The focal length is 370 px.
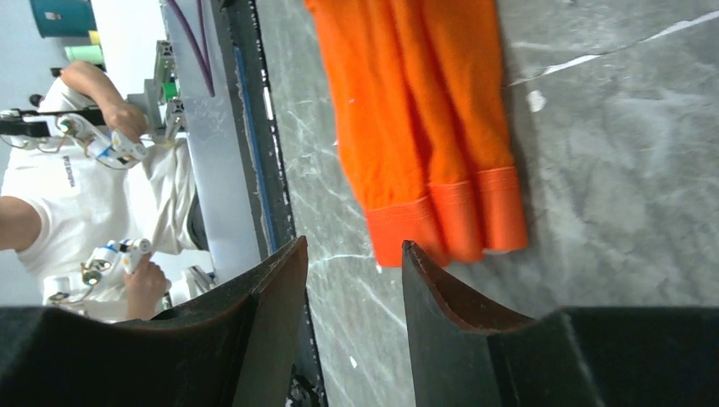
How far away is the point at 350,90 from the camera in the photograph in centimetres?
17.9

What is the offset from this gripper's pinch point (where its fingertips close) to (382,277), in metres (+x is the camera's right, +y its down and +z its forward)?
(0.016, 0.030, 0.087)

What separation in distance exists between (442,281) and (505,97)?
0.265 ft

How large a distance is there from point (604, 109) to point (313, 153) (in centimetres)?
21.0

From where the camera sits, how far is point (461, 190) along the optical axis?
0.13m

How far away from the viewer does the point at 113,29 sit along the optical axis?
6.733 feet

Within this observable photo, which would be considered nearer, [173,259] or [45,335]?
[45,335]

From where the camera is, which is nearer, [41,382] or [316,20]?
[41,382]

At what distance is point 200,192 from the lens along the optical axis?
30.28 inches

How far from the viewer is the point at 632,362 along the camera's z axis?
30 millimetres

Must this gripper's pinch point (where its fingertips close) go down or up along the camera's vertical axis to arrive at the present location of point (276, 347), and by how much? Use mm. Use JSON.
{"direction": "down", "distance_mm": 21}

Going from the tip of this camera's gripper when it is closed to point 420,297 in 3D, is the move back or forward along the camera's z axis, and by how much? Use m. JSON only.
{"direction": "back", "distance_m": 0.059}

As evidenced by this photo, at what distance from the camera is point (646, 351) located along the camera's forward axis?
0.03 m

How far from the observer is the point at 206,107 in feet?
1.87

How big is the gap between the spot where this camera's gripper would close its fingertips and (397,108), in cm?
6.0

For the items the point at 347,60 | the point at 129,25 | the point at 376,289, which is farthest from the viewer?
the point at 129,25

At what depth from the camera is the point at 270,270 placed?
10.5cm

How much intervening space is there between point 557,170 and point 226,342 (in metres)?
0.12

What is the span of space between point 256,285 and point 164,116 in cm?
100.4

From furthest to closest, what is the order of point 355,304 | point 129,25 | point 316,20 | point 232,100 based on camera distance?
point 129,25 → point 232,100 → point 355,304 → point 316,20

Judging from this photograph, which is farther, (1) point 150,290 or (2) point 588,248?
(1) point 150,290

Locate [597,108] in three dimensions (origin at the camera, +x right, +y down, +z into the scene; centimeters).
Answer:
(7.2, -2.9, 11.3)

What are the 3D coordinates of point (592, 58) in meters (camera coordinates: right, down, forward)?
(0.069, -0.044, 0.112)

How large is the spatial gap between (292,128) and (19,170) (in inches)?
42.39

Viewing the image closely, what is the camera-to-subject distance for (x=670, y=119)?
0.10 meters

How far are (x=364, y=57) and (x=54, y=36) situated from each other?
267.6cm

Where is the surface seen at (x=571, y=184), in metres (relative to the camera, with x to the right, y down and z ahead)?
(0.070, -0.006, 0.124)
